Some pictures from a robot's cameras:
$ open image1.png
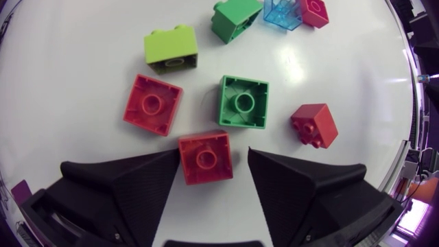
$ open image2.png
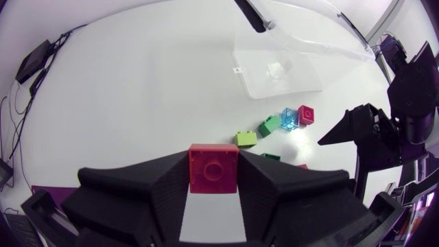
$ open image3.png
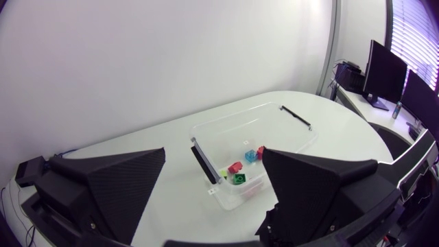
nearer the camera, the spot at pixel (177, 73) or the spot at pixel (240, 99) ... the spot at pixel (177, 73)
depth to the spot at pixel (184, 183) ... 411mm
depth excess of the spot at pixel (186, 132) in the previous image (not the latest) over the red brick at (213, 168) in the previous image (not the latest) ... 168mm
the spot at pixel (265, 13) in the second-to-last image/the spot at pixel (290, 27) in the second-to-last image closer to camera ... the spot at pixel (265, 13) in the second-to-last image
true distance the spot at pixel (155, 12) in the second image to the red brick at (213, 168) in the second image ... 505mm
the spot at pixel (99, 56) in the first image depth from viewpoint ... 106mm
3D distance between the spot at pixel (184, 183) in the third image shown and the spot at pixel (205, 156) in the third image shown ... 185mm
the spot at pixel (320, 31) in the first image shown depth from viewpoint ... 130mm
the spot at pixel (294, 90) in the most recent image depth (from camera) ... 1122mm
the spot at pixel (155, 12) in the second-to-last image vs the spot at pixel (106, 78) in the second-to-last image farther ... the spot at pixel (155, 12) in the second-to-last image
